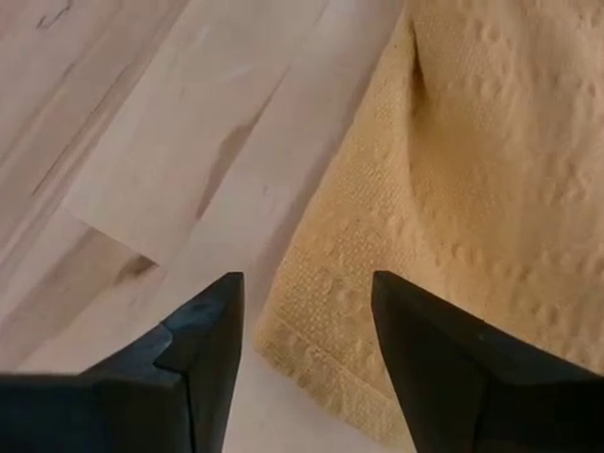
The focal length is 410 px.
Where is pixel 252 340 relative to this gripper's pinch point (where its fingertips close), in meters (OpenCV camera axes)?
(-0.020, 0.022, 0.034)

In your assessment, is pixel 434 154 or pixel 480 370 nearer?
pixel 480 370

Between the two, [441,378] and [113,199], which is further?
[113,199]

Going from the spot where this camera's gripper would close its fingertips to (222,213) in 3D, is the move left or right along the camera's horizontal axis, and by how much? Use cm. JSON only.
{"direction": "left", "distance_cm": 3.1}

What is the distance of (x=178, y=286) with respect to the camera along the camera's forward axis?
140 millimetres

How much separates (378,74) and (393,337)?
0.104 m

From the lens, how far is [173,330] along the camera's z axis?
2.75 inches

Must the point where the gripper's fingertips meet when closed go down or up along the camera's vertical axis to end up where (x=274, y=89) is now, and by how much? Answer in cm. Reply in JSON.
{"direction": "up", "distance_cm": 7.0}

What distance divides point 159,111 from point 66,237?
5.3 cm

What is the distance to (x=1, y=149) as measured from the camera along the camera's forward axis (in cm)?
12.6

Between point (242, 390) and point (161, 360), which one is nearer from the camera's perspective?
point (161, 360)

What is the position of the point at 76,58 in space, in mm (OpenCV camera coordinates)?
(-77, -57, 133)

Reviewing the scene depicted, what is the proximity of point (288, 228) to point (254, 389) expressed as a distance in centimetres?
6.0

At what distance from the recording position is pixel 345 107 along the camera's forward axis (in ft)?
0.525

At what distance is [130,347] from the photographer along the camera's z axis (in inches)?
2.51

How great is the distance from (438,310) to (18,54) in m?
0.149

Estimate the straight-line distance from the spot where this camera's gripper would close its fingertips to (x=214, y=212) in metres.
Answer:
0.054

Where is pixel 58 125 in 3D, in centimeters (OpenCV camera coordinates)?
(-8.2, -3.4, 13.1)

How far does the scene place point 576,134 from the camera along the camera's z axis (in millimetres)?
148

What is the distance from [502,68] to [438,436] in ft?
0.426

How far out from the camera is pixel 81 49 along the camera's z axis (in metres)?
0.134

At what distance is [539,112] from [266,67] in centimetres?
9.9

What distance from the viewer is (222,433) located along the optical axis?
81 mm

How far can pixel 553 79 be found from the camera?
0.150 metres

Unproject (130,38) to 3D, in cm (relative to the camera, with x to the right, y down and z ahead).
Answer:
(-6.0, -6.6, 13.8)
